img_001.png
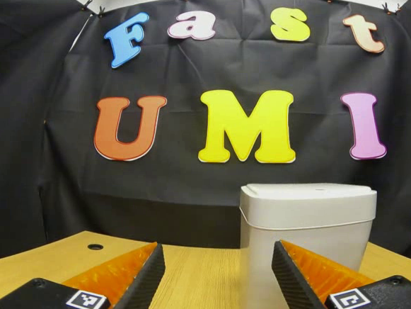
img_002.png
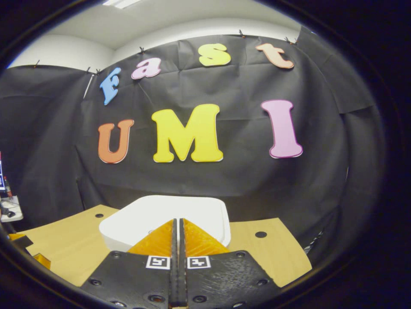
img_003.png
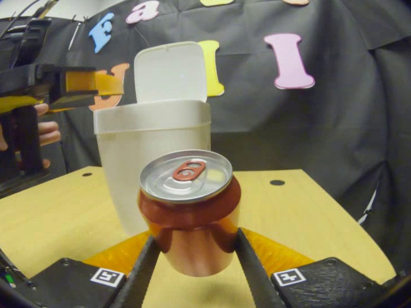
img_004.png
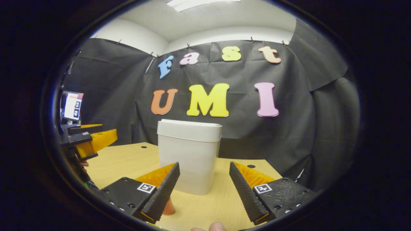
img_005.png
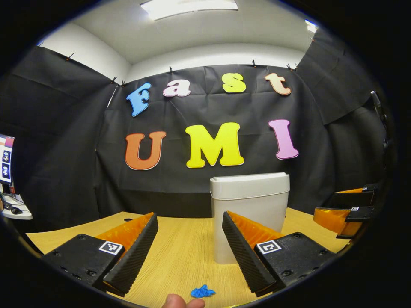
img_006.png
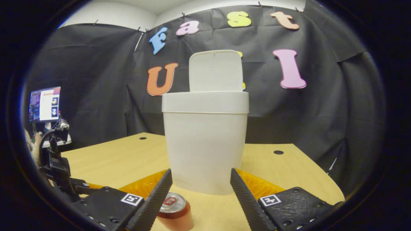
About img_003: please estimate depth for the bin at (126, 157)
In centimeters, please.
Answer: I'd say 28.7 cm.
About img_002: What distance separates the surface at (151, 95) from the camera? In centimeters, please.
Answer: Estimated at 65.8 cm.
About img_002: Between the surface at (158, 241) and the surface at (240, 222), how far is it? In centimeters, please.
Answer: Estimated: 63.8 cm.
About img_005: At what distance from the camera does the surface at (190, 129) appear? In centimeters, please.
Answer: It's about 85.1 cm away.
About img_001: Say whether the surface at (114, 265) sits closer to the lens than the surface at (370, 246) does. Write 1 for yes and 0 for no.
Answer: 1
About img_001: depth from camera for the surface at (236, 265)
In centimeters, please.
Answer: Depth: 55.0 cm.
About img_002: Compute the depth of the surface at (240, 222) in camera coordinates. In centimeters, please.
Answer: I'd say 60.2 cm.
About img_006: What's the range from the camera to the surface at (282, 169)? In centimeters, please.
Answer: Approximately 35.1 cm.
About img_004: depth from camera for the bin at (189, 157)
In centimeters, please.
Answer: Approximately 27.9 cm.
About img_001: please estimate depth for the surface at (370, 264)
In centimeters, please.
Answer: I'd say 42.4 cm.
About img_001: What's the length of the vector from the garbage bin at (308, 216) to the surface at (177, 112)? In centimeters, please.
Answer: About 68.3 cm, straight-line.
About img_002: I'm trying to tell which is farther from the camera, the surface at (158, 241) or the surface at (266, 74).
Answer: Farther: the surface at (266, 74)
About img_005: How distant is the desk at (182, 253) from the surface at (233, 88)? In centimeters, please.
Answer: 113.5 cm
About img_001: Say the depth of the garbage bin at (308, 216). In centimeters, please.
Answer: It's about 23.4 cm away.
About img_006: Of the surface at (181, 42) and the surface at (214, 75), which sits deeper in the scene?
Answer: The surface at (181, 42) is deeper.
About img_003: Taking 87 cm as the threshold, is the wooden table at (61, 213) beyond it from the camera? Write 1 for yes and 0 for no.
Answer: 0
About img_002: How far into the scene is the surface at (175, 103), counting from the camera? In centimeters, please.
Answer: 63.5 cm.
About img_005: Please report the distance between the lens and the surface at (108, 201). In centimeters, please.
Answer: Approximately 70.2 cm.
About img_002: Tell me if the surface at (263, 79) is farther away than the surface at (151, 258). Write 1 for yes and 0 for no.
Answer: 1
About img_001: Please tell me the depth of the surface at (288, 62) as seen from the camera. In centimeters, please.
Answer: 80.5 cm or so.
